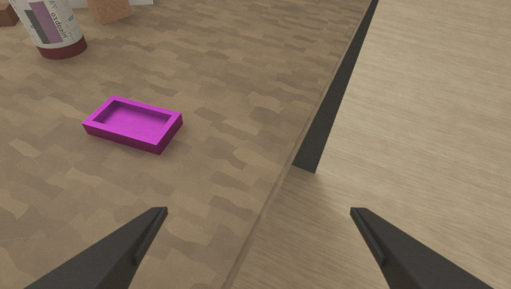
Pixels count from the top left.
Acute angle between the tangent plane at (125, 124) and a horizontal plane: 0°
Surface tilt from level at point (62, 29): 90°
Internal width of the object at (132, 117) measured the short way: 0.032 m
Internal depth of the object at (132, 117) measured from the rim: 0.008 m
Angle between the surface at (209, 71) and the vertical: 90°
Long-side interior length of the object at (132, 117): 0.063 m
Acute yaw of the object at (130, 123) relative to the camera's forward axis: 76°
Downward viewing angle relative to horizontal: 48°
